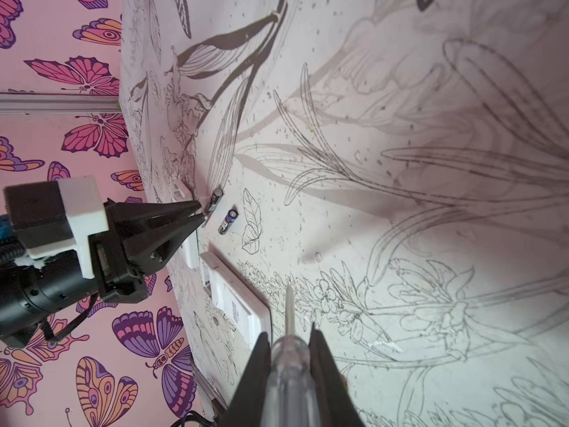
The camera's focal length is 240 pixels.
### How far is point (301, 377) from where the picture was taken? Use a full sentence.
Seen from the camera, point (301, 377) lies at a depth of 7.0cm.

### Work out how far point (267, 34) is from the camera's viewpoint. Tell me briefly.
The camera depth at point (267, 34) is 14.8cm.

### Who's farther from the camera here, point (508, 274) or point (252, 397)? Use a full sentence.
Measured from the camera, the farther of point (508, 274) and point (252, 397) is point (508, 274).

